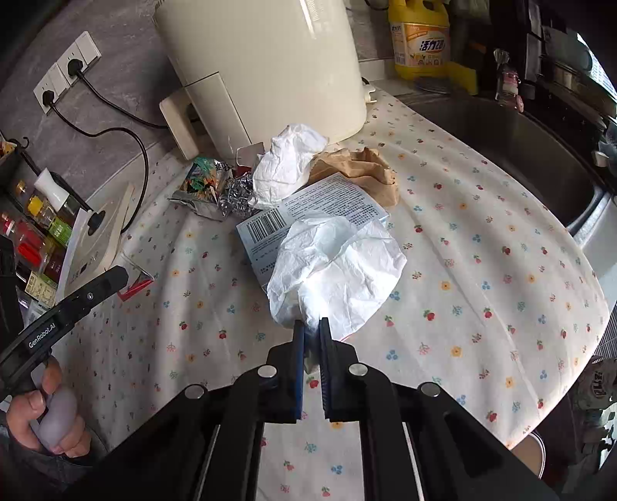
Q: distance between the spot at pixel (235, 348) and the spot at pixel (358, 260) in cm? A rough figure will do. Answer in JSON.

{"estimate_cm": 11}

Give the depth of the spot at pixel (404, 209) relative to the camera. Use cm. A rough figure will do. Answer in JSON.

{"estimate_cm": 19}

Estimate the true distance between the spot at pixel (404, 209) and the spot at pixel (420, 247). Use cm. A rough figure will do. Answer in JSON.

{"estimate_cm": 4}

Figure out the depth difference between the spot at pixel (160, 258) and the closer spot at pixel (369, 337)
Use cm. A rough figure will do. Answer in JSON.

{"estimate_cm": 9}

